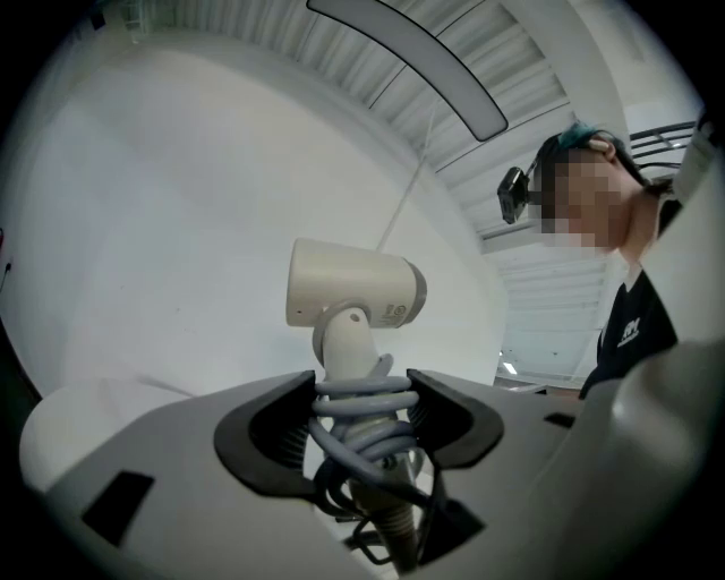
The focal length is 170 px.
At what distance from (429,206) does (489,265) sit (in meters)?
1.015

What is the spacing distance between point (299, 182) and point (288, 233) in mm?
249

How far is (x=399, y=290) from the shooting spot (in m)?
0.133

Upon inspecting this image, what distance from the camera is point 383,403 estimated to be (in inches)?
3.28

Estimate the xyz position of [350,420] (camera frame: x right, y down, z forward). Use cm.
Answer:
(-0.5, 7.6, 8.5)

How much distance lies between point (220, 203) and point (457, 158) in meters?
1.543

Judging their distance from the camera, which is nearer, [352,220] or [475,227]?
[352,220]

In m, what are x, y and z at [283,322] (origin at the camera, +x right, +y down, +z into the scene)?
(-0.265, 0.115, 0.563)

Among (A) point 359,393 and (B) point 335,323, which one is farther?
(B) point 335,323

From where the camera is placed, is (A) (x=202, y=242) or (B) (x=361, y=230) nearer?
(A) (x=202, y=242)

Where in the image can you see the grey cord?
(360, 400)

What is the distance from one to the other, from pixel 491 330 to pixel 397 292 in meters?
1.798

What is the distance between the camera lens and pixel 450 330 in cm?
102.0

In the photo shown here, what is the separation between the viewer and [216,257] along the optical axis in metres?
0.472

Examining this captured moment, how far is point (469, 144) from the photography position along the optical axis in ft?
2.913

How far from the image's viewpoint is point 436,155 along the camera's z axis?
108.8cm

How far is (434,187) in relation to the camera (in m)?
1.145

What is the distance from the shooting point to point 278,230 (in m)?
0.583
